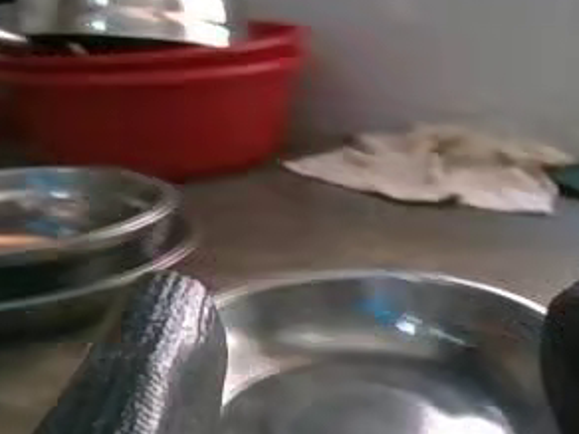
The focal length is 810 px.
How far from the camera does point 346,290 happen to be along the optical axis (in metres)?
0.342

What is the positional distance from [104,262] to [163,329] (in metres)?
0.291

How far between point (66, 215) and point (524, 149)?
0.395 meters

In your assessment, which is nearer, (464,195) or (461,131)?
(464,195)

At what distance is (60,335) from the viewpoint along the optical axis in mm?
370

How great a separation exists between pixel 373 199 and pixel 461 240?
0.377 feet

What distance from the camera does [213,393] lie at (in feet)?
0.289

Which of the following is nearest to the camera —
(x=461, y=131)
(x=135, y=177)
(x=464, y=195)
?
(x=135, y=177)

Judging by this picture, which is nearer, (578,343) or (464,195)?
(578,343)

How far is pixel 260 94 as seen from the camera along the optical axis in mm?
668

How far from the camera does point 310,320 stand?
336mm

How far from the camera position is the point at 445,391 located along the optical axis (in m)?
0.304

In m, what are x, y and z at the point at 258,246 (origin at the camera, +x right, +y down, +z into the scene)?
(-0.019, 0.018, 0.492)

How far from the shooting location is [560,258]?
0.463 metres

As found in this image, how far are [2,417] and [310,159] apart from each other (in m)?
0.445

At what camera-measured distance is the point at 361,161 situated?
0.692 meters

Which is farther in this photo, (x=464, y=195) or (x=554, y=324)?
(x=464, y=195)

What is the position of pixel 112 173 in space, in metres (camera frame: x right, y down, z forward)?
(-0.101, -0.025, 0.465)

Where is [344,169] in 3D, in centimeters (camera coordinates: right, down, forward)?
(4.6, -4.0, 67.9)

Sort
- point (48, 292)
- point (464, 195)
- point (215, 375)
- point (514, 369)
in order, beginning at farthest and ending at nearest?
point (464, 195)
point (48, 292)
point (514, 369)
point (215, 375)

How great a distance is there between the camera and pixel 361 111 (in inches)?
32.03

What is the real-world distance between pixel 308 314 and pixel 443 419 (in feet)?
0.248

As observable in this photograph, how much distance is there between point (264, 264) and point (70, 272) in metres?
0.130
